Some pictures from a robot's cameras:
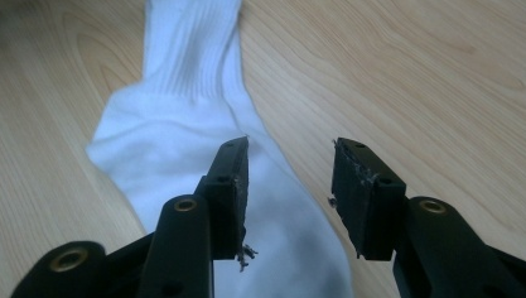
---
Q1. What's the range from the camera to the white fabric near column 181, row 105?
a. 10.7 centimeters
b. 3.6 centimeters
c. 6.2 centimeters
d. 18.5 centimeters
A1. d.

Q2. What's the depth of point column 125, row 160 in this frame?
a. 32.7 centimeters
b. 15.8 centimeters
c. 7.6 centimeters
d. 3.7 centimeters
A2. b.

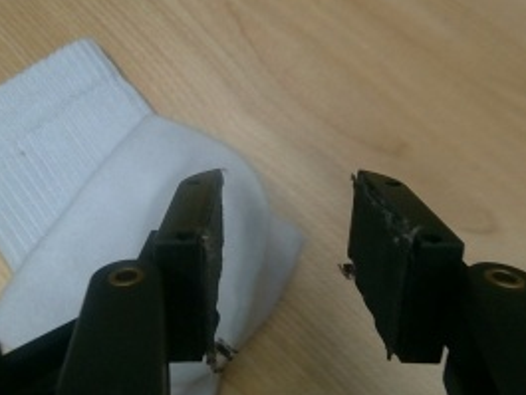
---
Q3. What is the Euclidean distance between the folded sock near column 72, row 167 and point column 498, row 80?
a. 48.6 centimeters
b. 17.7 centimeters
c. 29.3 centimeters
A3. b.

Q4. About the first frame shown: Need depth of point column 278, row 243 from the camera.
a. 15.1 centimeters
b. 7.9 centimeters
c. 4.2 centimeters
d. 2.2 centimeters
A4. a.

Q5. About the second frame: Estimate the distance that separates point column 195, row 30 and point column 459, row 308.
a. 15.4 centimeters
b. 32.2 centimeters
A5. a.

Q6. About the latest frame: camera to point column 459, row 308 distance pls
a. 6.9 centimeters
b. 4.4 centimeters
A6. a.

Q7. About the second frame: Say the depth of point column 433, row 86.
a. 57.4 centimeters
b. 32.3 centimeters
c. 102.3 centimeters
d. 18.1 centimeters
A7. d.

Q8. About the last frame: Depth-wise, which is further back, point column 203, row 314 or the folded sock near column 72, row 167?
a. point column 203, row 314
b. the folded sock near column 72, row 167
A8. b.

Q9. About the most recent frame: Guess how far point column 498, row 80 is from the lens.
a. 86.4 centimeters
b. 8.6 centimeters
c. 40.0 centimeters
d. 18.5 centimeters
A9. d.

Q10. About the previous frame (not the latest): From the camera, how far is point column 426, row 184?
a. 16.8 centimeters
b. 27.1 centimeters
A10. a.

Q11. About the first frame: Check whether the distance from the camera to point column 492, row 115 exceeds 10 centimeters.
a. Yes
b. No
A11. a.

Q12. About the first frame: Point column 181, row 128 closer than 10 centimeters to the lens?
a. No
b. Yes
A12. a.

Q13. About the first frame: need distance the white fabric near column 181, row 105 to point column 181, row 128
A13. 1.7 centimeters

